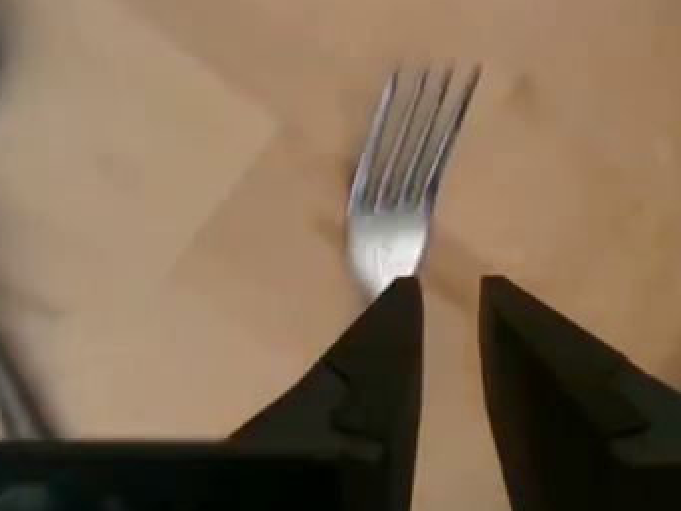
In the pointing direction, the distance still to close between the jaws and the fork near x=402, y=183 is 7.6cm.
